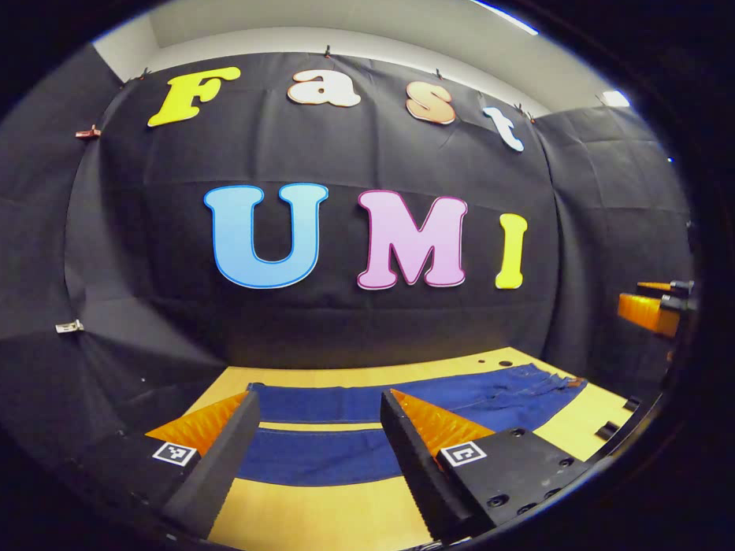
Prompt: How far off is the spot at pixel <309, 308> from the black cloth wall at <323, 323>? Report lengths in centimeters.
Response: 6.6 cm

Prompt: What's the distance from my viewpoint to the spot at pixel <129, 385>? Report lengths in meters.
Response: 0.460 m

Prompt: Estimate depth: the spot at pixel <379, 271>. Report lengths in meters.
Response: 0.698 m

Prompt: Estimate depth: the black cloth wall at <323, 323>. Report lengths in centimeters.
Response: 70.3 cm

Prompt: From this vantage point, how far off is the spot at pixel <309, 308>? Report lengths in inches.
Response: 26.9 in

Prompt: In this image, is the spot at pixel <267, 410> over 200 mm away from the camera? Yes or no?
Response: yes

